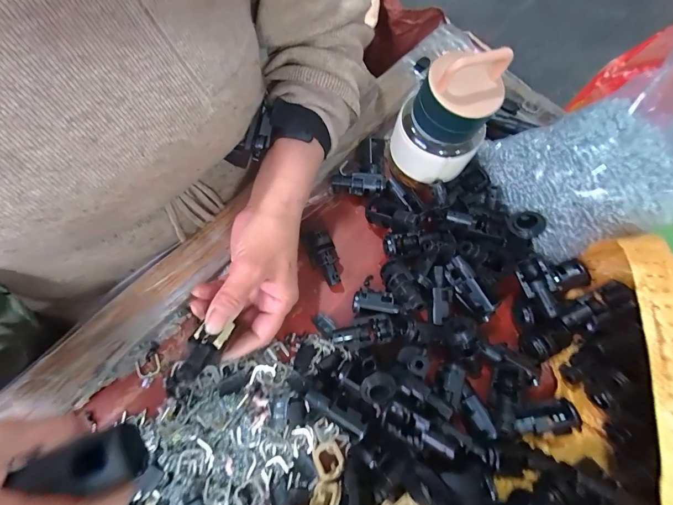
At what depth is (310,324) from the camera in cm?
29.0

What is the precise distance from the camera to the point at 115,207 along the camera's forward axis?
0.195m

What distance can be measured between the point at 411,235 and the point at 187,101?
20.7 cm

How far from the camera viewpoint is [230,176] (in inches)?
11.63

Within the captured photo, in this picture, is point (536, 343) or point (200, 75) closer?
point (200, 75)

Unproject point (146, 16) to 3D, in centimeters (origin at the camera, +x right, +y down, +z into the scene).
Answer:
(-9.2, -11.5, 15.5)

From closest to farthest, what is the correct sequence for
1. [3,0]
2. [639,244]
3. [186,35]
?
[3,0] → [186,35] → [639,244]

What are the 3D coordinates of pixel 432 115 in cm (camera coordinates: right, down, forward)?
(7.6, -10.8, 25.1)

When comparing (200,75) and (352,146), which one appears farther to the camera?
(352,146)

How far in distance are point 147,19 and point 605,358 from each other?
0.375 m

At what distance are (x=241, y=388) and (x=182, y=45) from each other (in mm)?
241

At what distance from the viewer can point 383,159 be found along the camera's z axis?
341mm

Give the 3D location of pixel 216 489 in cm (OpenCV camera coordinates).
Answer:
(-9.0, 17.8, 24.0)

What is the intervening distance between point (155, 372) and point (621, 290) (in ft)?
1.294

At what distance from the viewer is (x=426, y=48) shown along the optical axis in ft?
1.252

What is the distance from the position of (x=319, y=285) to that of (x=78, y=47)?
0.744 ft

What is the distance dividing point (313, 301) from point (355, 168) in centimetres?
15.9

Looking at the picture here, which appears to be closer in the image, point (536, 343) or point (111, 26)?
point (111, 26)

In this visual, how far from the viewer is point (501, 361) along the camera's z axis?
0.269 metres

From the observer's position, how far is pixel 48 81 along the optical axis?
145 millimetres

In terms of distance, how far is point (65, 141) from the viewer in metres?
0.159

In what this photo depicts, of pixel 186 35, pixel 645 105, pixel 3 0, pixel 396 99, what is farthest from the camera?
pixel 396 99

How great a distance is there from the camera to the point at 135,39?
6.13 inches
